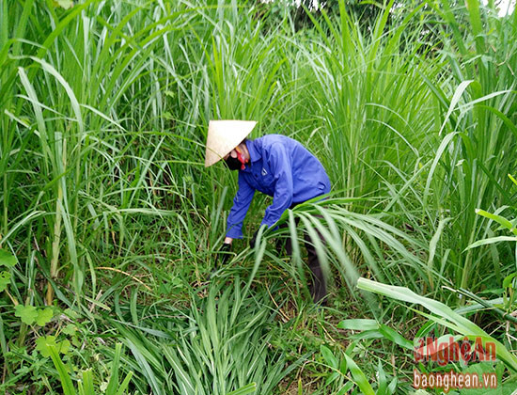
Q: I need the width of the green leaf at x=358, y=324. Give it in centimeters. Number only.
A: 5
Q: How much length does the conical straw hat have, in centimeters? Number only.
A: 37
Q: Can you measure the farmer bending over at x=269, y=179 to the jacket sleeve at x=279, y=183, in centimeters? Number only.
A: 14
